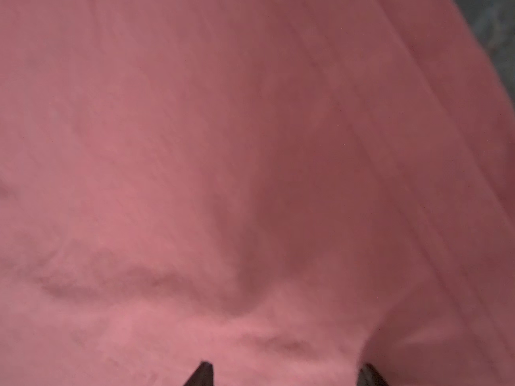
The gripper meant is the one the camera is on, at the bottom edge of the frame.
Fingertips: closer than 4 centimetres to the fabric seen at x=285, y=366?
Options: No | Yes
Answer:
Yes
